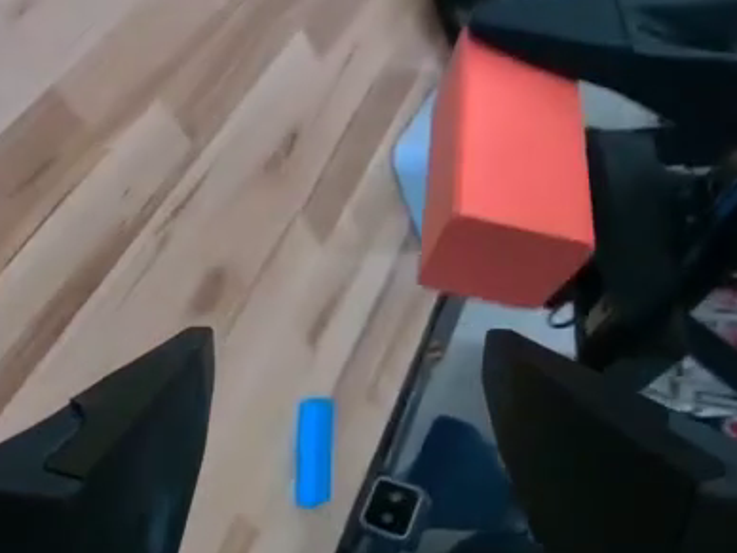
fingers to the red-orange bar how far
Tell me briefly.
roughly 1.9 in
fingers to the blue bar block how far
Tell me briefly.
roughly 14.3 in
